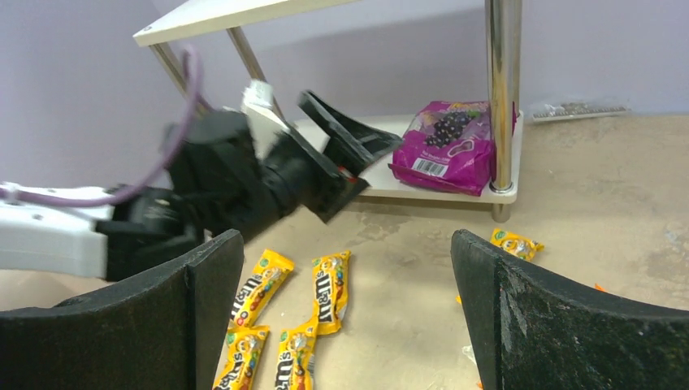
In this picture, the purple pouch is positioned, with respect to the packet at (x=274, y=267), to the right.
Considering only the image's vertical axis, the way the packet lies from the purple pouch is down.
